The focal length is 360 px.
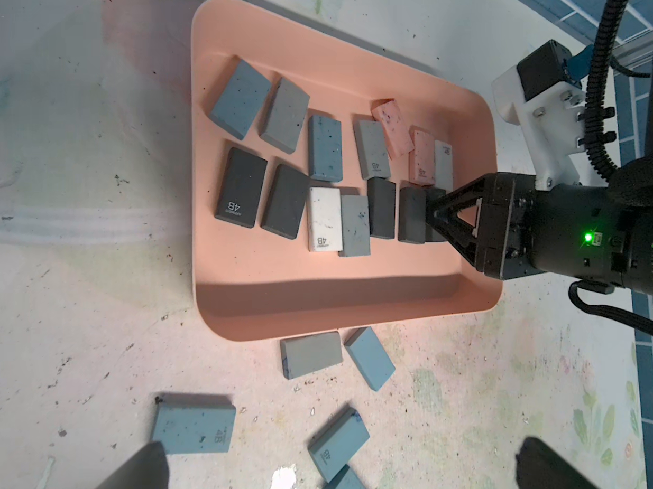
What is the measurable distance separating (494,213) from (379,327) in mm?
132

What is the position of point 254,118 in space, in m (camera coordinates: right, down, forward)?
(-0.049, -0.080, 0.244)

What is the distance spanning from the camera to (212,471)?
0.23m

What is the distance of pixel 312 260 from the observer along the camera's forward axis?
271 millimetres

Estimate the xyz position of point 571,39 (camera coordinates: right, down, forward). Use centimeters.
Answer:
(37.3, -29.1, 52.3)

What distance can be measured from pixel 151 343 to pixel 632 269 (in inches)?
10.20

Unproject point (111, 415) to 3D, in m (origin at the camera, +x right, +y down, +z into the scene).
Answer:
(-0.118, 0.088, 0.201)

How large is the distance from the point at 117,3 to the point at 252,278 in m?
0.17

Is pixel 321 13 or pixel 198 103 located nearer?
pixel 198 103

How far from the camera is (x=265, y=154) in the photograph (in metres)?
0.26

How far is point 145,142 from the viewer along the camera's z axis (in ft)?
0.72

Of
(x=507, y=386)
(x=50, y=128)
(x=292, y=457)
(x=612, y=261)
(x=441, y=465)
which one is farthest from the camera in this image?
(x=507, y=386)

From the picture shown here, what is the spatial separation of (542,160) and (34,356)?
1.039 feet

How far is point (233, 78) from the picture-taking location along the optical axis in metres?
0.24

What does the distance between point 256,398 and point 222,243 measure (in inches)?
3.94

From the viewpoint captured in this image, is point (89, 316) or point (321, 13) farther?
point (321, 13)

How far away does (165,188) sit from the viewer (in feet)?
0.73

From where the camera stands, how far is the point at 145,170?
0.22m

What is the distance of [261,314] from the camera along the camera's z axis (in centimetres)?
24.6

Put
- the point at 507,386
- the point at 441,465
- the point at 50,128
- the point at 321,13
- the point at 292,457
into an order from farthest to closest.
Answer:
the point at 507,386
the point at 441,465
the point at 321,13
the point at 292,457
the point at 50,128

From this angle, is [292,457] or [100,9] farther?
[292,457]

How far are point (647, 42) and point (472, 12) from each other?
42.8 centimetres

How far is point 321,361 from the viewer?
10.25 inches
